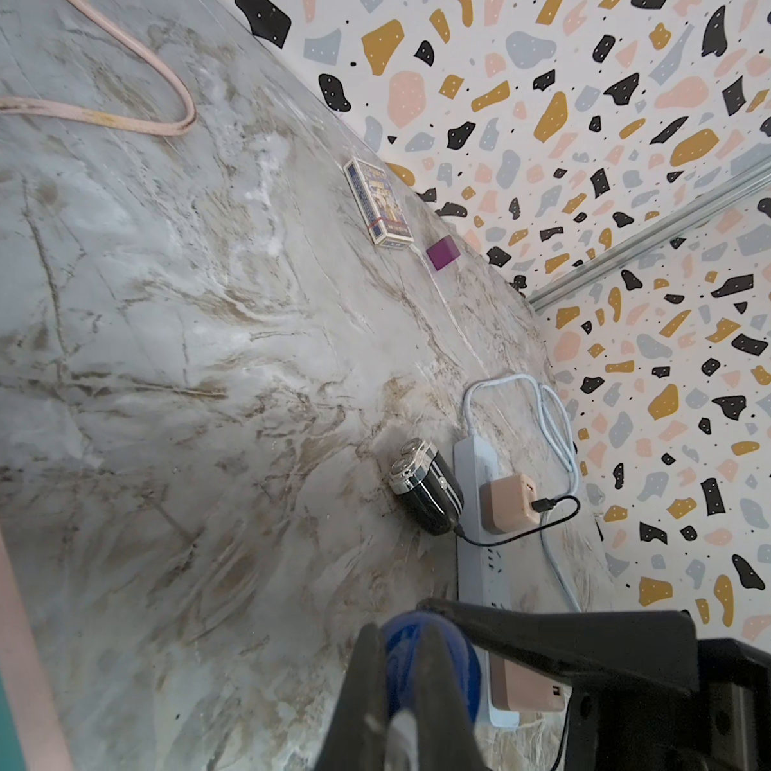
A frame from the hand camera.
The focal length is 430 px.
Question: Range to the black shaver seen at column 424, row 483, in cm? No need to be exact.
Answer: 34 cm

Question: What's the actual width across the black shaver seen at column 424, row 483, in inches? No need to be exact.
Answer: 2 in

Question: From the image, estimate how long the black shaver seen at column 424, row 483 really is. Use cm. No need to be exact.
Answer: 7 cm

